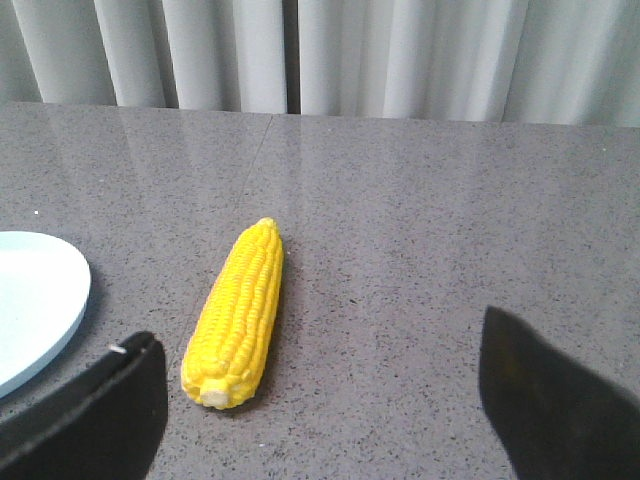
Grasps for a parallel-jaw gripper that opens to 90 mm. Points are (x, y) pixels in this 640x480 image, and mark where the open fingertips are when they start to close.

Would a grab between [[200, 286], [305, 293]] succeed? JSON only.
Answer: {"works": true}

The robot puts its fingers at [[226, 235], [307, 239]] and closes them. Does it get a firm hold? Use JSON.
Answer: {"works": false, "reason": "off_balance"}

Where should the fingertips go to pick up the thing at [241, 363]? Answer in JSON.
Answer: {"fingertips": [[204, 297], [293, 304]]}

